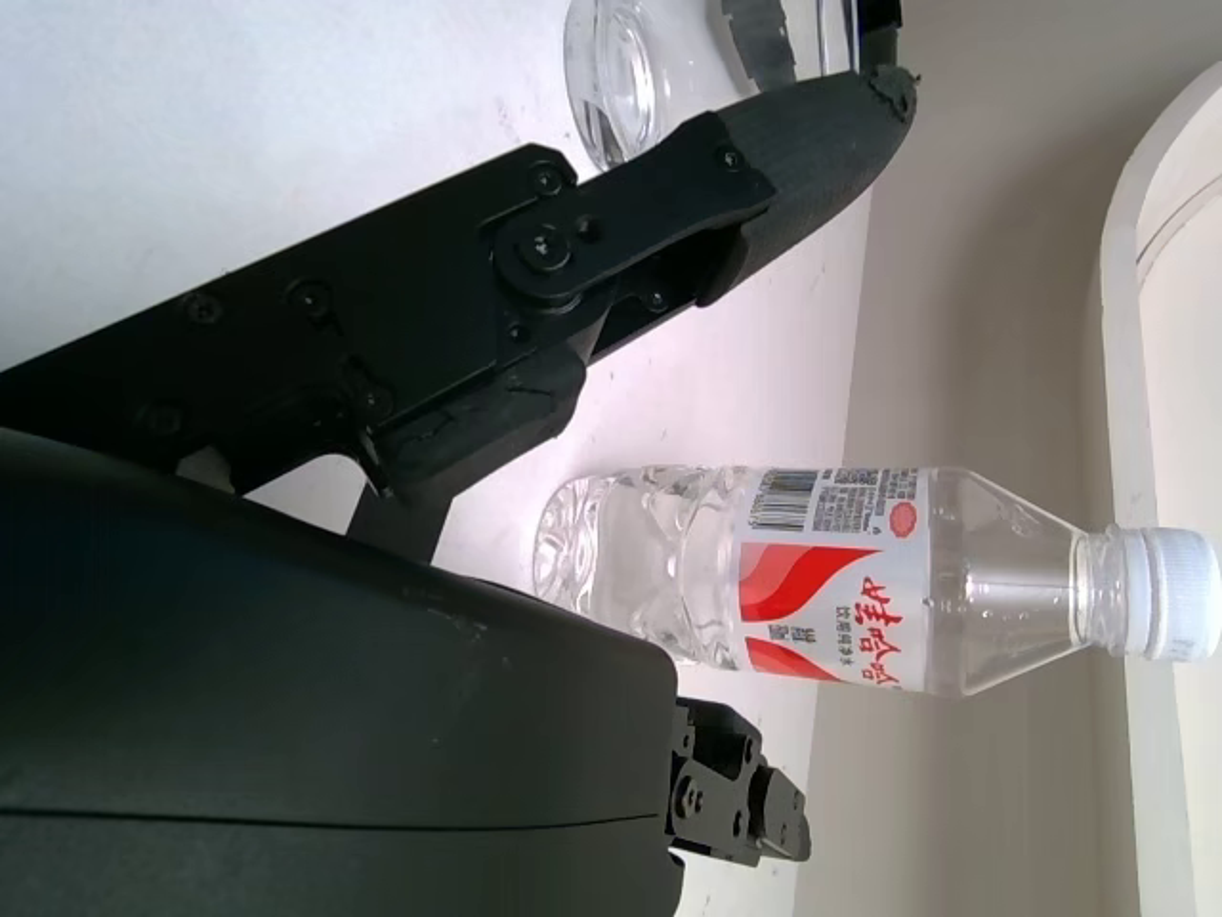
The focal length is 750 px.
<question>Before I pick it up, is the red-and-white label wider than 9 cm? Write 1 for yes and 0 for no.</question>
<answer>0</answer>
<question>Estimate the camera's range to the red-and-white label.</question>
<answer>19.0 cm</answer>
<question>For the log: distance between the bottle near (x=927, y=581) and the red-and-white label near (x=829, y=543)?</question>
<answer>2.5 cm</answer>
